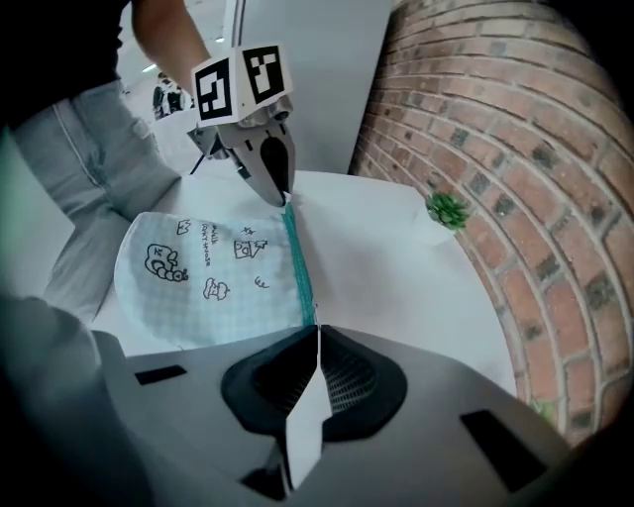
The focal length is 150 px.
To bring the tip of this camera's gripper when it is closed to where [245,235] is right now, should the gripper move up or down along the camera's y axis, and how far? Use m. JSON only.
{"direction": "up", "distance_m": 0.069}

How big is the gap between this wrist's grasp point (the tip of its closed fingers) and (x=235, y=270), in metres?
0.07

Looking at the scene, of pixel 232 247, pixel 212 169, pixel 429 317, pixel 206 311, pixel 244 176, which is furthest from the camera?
pixel 212 169

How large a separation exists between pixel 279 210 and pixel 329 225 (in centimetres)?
7.8

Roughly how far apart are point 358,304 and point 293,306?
0.06 meters

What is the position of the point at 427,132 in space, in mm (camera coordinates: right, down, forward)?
(281, -315, 277)

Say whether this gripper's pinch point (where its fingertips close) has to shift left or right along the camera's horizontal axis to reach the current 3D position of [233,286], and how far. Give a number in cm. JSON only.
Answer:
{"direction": "left", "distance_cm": 6.2}

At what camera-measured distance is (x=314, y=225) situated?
20.4cm

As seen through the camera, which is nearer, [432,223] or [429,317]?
[429,317]

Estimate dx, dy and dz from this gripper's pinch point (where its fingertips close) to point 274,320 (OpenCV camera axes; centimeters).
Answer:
(-3.1, 0.5, 1.1)

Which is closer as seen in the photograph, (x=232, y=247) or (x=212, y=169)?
(x=232, y=247)

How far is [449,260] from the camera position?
0.20m

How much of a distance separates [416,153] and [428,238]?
0.994 ft

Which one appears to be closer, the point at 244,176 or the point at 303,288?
the point at 303,288

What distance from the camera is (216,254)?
113 millimetres

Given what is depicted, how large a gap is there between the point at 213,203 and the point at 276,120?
0.537 ft

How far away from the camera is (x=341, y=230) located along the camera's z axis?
0.677 feet

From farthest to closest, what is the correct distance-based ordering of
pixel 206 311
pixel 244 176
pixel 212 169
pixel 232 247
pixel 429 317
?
pixel 212 169, pixel 244 176, pixel 429 317, pixel 232 247, pixel 206 311

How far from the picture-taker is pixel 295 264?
128 mm

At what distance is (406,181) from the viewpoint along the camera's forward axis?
390 mm

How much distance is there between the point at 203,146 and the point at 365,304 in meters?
0.25

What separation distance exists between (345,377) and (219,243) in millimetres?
139

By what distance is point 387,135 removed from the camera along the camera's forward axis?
447 millimetres

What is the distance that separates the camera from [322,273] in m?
0.16

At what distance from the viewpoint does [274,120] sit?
0.470 feet

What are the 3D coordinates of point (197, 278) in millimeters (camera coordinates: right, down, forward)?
(-102, 22, 104)

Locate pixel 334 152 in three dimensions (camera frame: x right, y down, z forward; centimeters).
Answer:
(6.5, -45.3, 60.0)
